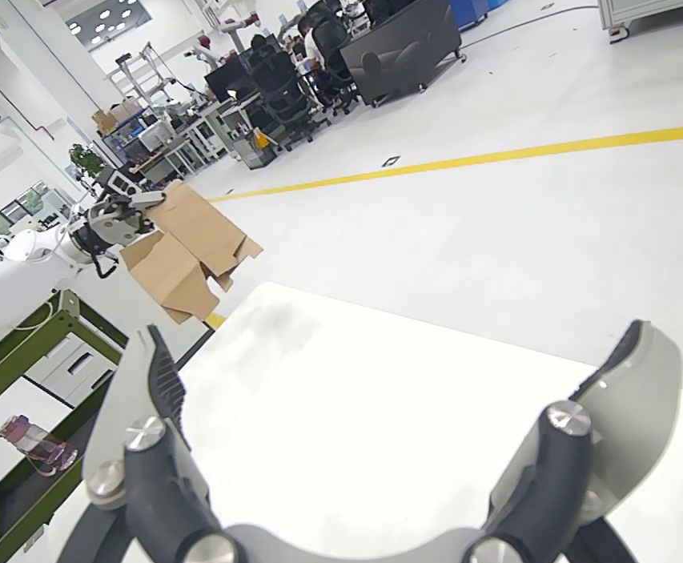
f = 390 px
the depth at the spot at (x=548, y=346)? (Unit: inches)
Answer:
41.1 in
Give the depth of the spot at (x=541, y=267) relative to the camera. (Unit: inches)
Answer:
50.5 in
Tell me how far it is between the spot at (x=125, y=492) and the spot at (x=96, y=108). (Unit: inches)
Answer:
212.5 in
The spot at (x=125, y=492) or the spot at (x=96, y=108), which one's closer?
Answer:
the spot at (x=125, y=492)
Given the spot at (x=210, y=406) and the spot at (x=275, y=416), return the one closer to the camera.
Answer:
the spot at (x=275, y=416)
Find the distance between the spot at (x=649, y=34) and the camera. (Unit: inches)
Answer:
83.6 in
How much distance lies between the spot at (x=210, y=406) and the spot at (x=541, y=267), point to point? (Unit: inches)
Answer:
45.6 in
